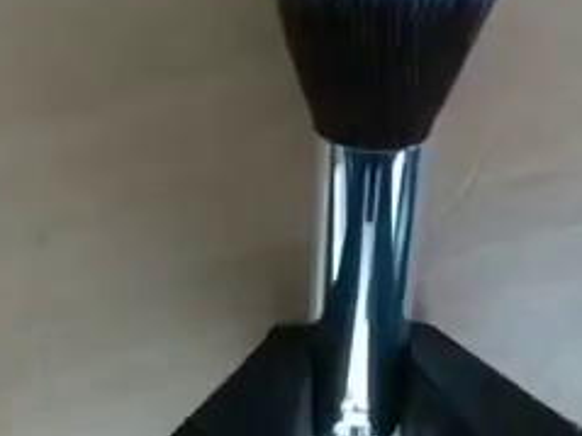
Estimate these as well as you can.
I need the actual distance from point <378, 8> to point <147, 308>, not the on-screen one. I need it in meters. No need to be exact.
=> 0.04 meters
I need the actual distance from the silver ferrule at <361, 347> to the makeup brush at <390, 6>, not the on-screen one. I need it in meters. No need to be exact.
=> 0.04 meters
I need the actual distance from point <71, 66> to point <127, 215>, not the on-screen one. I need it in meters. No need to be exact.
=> 0.02 meters
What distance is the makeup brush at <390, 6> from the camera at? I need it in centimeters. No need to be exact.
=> 8 centimeters
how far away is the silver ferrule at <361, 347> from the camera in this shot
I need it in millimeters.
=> 90 millimeters
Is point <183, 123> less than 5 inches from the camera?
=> yes
